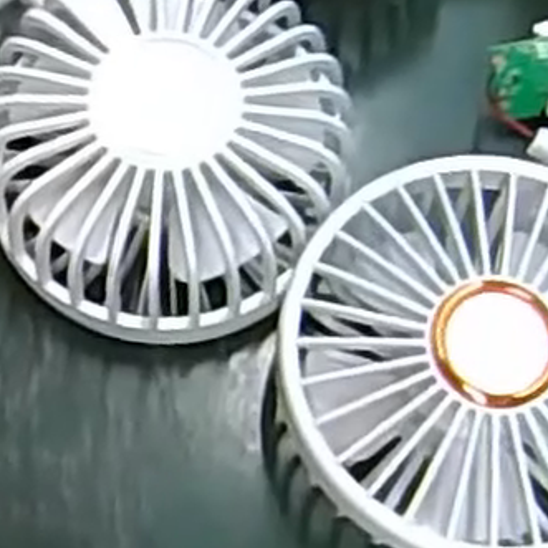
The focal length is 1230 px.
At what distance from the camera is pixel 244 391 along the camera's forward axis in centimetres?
29.4

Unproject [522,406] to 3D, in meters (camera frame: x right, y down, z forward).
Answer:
(0.050, 0.027, 0.252)

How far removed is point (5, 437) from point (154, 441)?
0.114 ft

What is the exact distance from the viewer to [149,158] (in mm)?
264

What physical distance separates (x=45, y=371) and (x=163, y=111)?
0.074 meters

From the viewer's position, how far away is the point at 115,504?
0.283 metres

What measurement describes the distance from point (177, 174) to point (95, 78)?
0.029 m

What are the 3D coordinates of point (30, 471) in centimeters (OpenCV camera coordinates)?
(-5.6, 4.6, 28.4)

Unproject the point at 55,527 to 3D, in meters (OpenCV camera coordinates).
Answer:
(-0.050, 0.058, 0.281)

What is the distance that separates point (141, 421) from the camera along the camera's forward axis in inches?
11.47

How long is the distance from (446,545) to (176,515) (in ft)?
0.221

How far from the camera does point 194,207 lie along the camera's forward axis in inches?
10.62

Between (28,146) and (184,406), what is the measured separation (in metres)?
0.073

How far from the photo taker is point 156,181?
0.265 meters

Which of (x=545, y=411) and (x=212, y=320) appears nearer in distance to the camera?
(x=545, y=411)

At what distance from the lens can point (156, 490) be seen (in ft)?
0.930

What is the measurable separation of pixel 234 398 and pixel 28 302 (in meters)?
0.056

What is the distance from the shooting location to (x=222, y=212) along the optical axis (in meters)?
0.270

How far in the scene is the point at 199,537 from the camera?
28.1 centimetres
